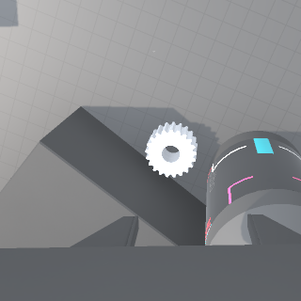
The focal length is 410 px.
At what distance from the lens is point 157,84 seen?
0.260 m

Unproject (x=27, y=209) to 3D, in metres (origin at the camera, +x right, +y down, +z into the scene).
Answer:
(-0.065, 0.031, 0.224)

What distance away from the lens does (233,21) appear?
23.9cm

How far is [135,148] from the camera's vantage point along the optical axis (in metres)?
0.278

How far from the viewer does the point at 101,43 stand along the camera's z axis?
0.839 feet

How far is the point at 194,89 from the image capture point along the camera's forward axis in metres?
0.257

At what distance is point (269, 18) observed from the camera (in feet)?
0.772

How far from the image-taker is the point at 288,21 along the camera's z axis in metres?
0.234

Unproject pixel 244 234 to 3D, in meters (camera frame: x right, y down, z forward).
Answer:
(0.040, 0.035, 0.168)

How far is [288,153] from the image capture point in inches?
9.07

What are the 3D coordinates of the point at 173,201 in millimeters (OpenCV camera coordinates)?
(15, 32, 256)

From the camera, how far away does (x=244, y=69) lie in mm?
248
